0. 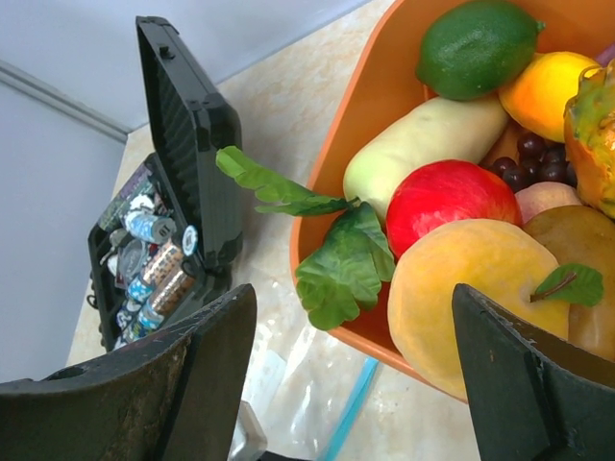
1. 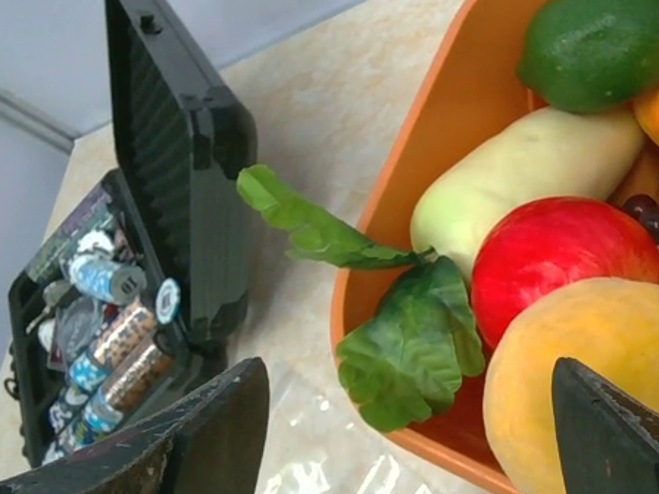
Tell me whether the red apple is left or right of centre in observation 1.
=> Right
